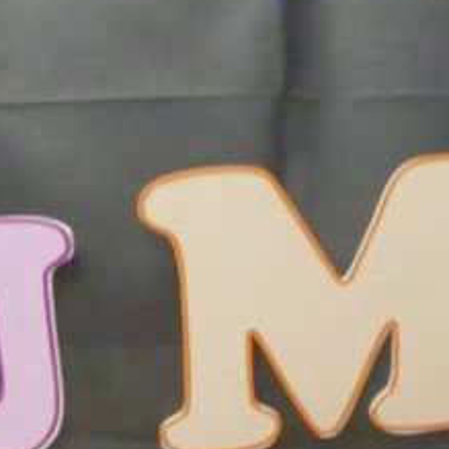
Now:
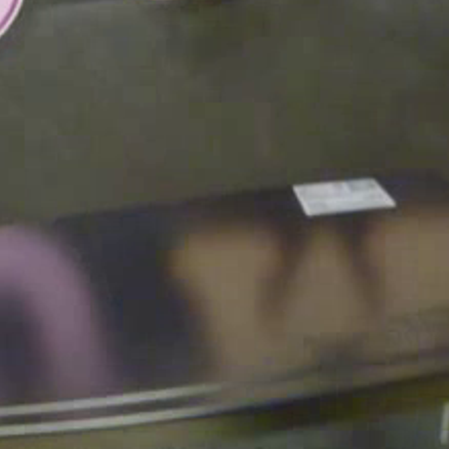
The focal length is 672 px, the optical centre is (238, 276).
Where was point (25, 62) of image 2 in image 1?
out of view
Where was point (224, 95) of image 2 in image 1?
out of view
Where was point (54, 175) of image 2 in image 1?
out of view
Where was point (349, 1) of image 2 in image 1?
out of view
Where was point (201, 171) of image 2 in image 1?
out of view
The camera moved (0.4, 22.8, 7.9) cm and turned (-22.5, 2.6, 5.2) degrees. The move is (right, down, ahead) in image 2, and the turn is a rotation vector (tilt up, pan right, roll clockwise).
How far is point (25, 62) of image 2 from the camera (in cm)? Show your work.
In image 1: out of view, so can't triangulate
Estimated depth ≈ 58.3 cm
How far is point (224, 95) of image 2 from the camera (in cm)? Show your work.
In image 1: out of view, so can't triangulate
Estimated depth ≈ 60.9 cm
